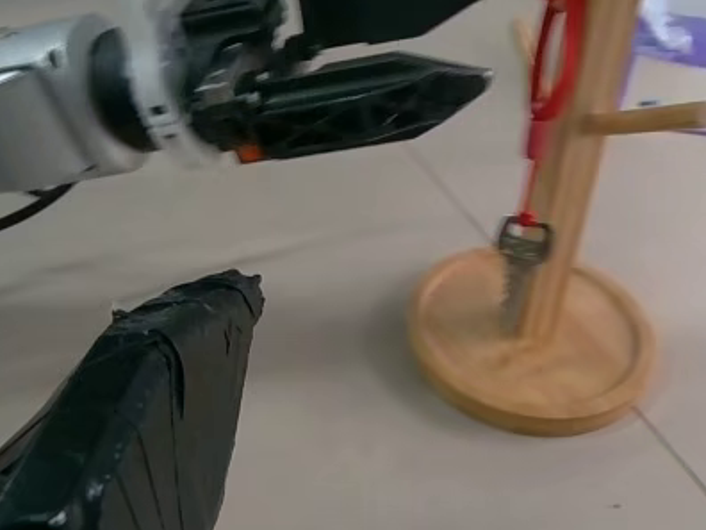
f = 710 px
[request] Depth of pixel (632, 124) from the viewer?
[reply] Close to 0.228 m.
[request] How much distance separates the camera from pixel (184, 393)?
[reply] Approximately 0.075 m.
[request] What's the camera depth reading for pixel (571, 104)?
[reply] The camera is 0.257 m from pixel (571, 104).
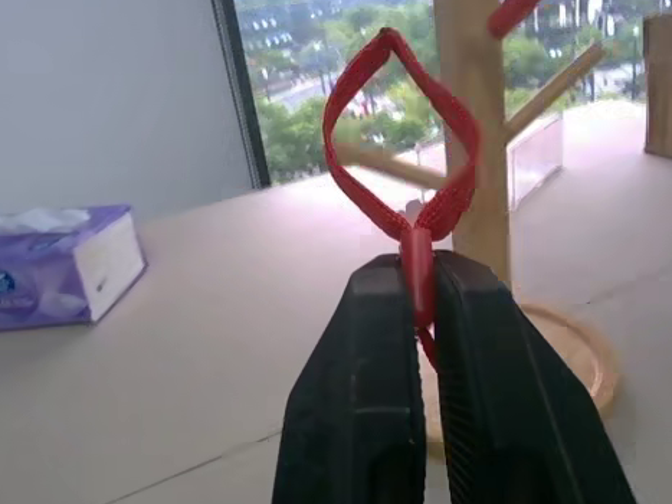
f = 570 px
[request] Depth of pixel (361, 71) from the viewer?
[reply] Close to 0.121 m.
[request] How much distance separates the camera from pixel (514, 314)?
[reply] Approximately 0.074 m.
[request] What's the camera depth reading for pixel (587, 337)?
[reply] The camera is 0.298 m from pixel (587, 337).
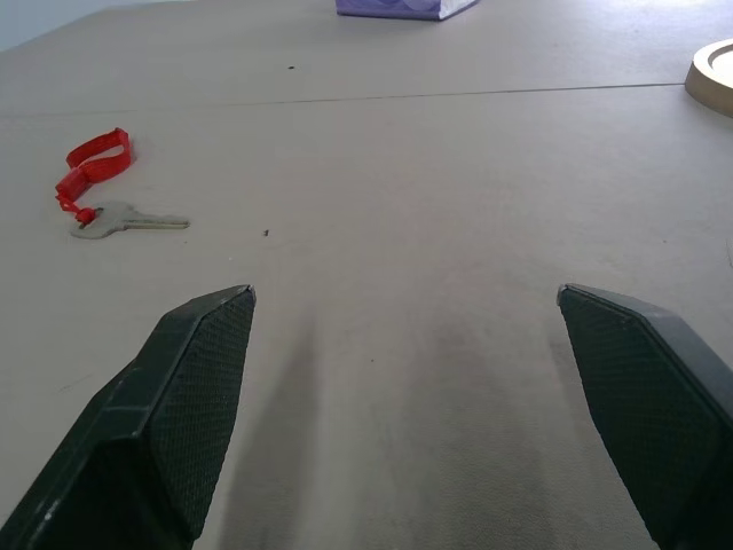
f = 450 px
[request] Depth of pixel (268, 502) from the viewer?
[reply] Close to 0.098 m.
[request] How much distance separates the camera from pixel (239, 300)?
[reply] Approximately 0.097 m.
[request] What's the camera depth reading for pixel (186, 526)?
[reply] The camera is 0.066 m from pixel (186, 526).
